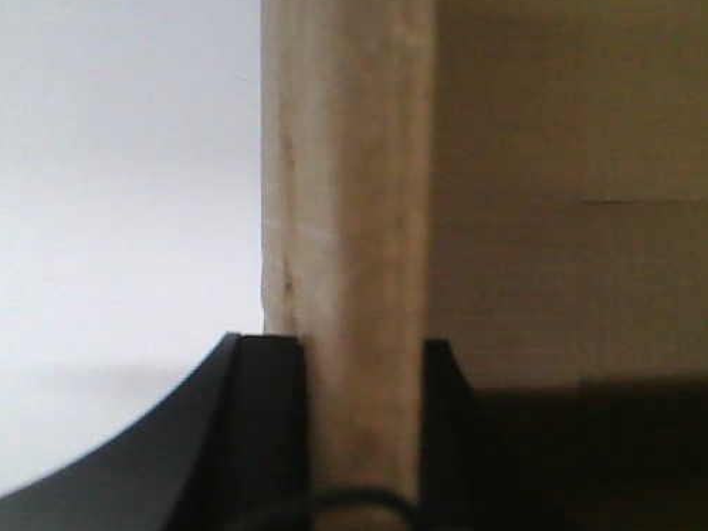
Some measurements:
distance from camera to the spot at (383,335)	7.3cm.
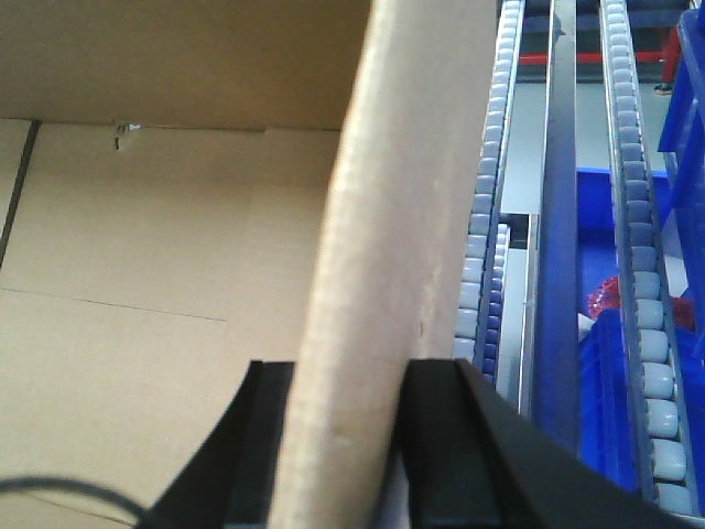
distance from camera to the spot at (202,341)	34.3cm.
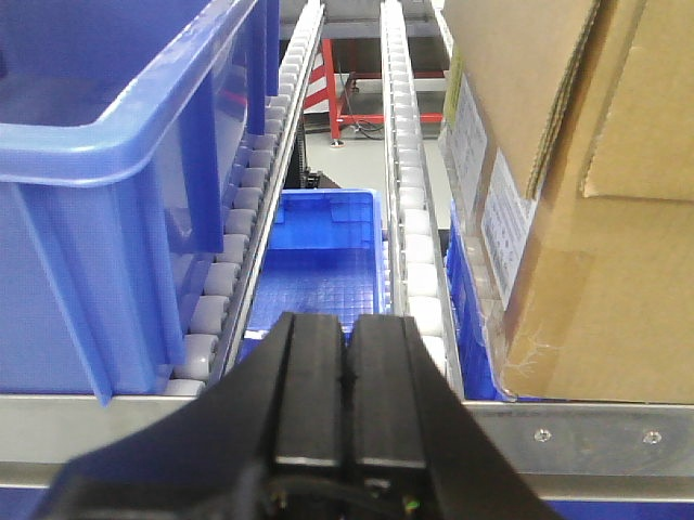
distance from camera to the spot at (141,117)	20.2cm.
